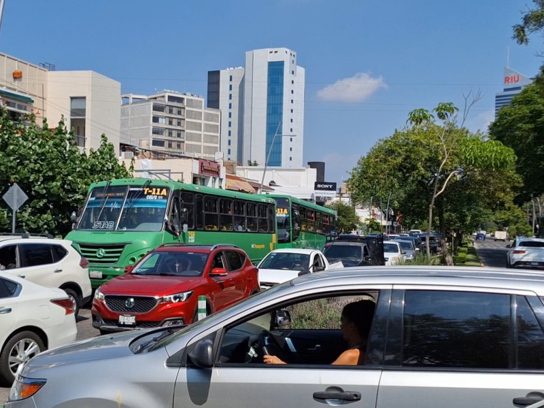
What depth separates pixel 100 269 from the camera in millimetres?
14945

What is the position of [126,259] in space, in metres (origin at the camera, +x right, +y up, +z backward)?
(-3.67, -1.40, -15.01)

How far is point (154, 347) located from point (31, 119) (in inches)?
805

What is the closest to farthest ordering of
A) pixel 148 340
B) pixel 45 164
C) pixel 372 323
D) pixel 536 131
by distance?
pixel 372 323, pixel 148 340, pixel 45 164, pixel 536 131

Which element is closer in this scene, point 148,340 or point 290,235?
point 148,340

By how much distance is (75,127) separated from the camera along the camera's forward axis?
1577 inches

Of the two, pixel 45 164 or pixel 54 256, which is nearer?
pixel 54 256

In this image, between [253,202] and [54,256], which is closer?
[54,256]

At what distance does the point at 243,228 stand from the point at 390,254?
23.0 feet

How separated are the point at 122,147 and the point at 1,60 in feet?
57.2

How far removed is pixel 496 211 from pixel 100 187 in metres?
28.3

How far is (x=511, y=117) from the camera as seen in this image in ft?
117

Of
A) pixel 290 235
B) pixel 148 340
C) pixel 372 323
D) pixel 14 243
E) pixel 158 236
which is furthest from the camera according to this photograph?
pixel 290 235

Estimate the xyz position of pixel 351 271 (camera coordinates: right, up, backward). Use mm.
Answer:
(555, -474, -4172)

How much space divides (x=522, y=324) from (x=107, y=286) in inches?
308

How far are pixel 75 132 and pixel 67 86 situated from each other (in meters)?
3.40

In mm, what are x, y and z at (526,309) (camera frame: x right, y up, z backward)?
(1528, -634, -3574)

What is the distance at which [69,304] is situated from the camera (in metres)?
7.97

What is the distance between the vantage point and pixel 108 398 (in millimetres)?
3826

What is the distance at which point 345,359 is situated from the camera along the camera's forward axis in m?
3.95

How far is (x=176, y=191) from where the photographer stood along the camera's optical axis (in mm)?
17141

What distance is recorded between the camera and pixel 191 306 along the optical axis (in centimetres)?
984

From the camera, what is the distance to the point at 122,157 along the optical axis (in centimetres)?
4684
